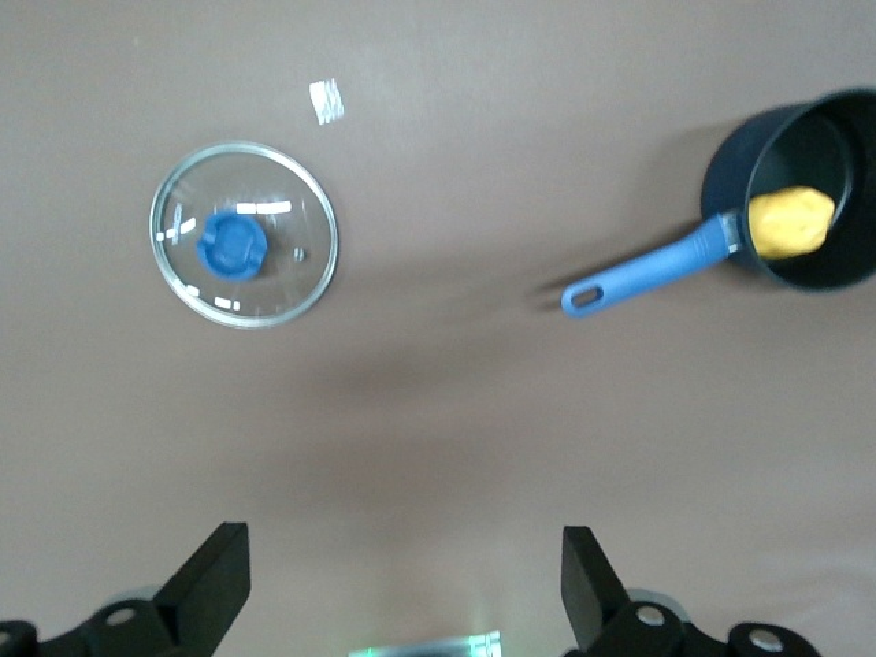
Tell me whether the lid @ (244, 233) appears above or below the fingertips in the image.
In the image, the lid @ (244, 233) is above the fingertips.
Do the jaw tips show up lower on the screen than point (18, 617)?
No.
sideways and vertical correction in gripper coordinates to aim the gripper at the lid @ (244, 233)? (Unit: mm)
You'd move 162 mm to the left and 124 mm up.
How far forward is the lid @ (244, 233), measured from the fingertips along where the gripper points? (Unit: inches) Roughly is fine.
12 in from the fingertips.
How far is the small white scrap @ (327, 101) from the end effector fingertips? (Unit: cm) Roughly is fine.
About 42 cm straight-line.
